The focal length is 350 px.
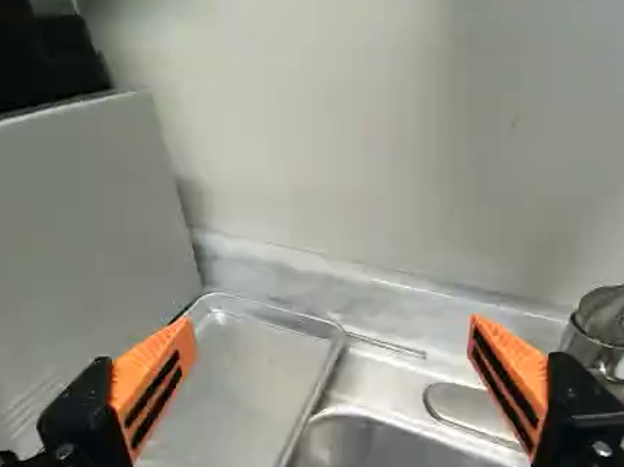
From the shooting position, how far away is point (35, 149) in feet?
0.98

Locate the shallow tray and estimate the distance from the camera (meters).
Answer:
[224, 415], 0.394 meters

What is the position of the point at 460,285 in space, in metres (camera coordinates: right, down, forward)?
(0.192, 0.068, 0.432)

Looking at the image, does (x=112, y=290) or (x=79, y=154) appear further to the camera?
(x=112, y=290)

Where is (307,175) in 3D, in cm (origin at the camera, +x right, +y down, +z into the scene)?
(-0.5, -7.4, 44.6)

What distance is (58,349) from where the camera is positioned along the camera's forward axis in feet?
1.14

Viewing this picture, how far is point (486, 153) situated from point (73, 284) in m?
0.44

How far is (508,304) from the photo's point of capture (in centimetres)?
40.4

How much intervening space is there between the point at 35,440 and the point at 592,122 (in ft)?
2.00

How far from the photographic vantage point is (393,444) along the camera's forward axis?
38.7cm

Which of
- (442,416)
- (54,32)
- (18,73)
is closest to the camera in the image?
(18,73)

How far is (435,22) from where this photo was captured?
317 millimetres

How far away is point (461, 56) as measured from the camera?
320 millimetres

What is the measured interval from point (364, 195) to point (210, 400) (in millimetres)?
312

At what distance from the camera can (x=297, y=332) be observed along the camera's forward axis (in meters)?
0.49

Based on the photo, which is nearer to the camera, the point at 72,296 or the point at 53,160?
the point at 53,160

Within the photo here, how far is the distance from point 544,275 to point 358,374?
255 mm

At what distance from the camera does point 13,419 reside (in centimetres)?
31.5
